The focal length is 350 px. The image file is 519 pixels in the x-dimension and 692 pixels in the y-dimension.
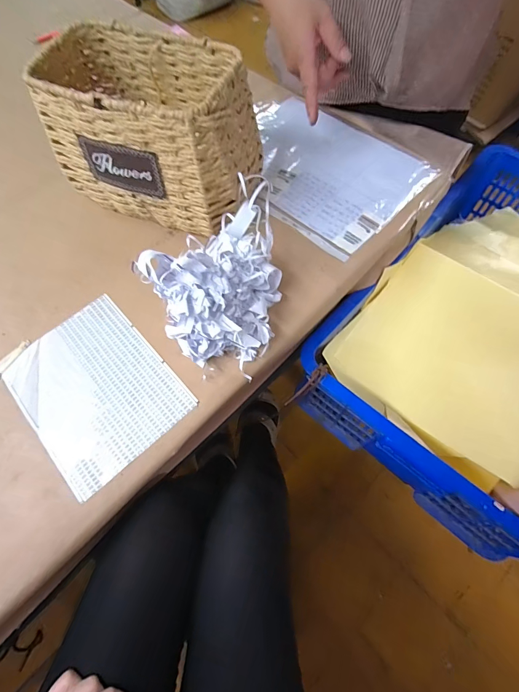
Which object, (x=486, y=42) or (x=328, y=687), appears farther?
(x=328, y=687)

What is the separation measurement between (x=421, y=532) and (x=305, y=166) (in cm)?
98.6

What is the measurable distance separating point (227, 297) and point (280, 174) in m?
0.279

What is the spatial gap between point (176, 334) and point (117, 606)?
0.293 metres

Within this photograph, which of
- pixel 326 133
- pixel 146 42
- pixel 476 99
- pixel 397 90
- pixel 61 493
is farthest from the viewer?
pixel 476 99

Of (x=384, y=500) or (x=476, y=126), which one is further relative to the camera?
(x=476, y=126)

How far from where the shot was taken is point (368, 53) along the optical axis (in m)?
0.479

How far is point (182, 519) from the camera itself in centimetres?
41.2

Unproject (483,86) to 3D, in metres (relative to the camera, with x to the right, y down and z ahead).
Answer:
(0.846, -0.978, 1.315)

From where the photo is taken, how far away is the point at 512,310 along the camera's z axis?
547 millimetres

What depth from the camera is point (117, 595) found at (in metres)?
0.365

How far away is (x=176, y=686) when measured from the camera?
1.336 ft

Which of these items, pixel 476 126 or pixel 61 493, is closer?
pixel 61 493

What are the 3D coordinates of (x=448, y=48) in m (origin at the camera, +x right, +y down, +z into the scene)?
(0.261, -0.411, 0.480)

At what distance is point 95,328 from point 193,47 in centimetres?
35.1

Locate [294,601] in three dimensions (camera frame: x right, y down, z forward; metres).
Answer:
(0.096, 0.694, 0.946)

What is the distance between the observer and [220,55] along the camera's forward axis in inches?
15.61

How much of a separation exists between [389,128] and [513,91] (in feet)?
3.742

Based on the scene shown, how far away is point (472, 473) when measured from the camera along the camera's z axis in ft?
1.568

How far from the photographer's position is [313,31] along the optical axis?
0.426m

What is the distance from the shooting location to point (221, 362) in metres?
0.413

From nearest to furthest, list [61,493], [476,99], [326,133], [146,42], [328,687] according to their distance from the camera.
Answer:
[61,493], [146,42], [326,133], [328,687], [476,99]

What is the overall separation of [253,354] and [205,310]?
0.313ft
